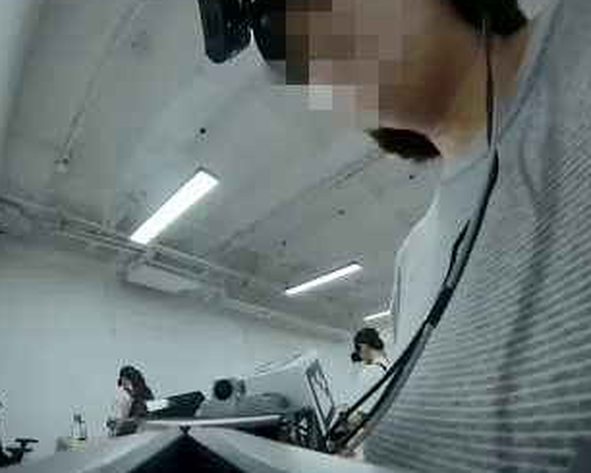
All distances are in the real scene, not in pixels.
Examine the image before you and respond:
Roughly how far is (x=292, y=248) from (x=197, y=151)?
2.28m

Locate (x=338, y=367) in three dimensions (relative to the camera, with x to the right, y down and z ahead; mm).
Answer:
(1127, 2929, 6499)

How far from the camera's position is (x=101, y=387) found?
272.7 centimetres

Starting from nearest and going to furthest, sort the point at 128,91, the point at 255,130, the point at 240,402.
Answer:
1. the point at 240,402
2. the point at 128,91
3. the point at 255,130

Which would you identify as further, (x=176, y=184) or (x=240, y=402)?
(x=176, y=184)

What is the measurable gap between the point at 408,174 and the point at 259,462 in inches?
149.49

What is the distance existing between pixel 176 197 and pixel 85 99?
108.0cm

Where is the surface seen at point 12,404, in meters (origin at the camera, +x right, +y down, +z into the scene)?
(-2.966, 1.854, 1.777)

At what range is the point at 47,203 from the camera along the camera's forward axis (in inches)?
93.57

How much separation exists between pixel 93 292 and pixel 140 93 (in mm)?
2806

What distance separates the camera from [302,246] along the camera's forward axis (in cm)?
444.4

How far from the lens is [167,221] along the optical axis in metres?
2.56

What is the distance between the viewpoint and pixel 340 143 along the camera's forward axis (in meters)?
2.94

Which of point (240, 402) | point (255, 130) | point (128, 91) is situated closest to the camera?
point (240, 402)

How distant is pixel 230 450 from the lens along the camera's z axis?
0.242ft

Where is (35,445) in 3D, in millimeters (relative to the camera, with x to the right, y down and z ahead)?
(-2675, 2337, 1768)

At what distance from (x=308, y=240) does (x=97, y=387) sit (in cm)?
354.9

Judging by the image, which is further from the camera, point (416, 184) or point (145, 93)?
point (416, 184)

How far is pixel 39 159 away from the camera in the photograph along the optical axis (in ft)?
6.33

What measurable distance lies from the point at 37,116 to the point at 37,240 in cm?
207.0

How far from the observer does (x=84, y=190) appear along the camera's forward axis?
2.44m

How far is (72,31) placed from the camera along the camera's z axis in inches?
51.61
